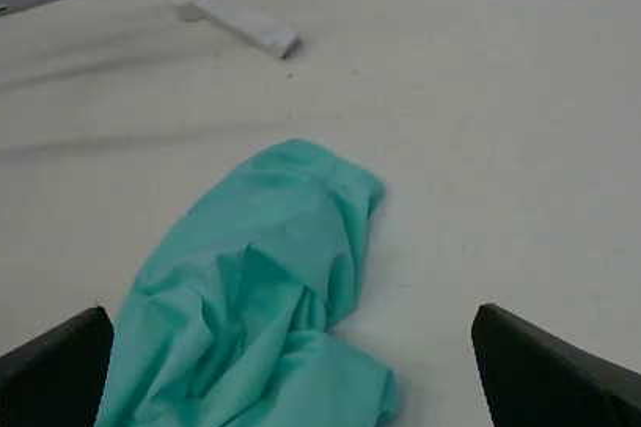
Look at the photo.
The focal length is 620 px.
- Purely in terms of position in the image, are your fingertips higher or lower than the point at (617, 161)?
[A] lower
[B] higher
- A
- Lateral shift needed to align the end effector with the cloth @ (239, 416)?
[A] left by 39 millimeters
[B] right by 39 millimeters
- A
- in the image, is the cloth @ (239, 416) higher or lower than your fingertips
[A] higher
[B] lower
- B
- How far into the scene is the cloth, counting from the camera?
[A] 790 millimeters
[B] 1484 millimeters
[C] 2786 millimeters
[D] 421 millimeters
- D
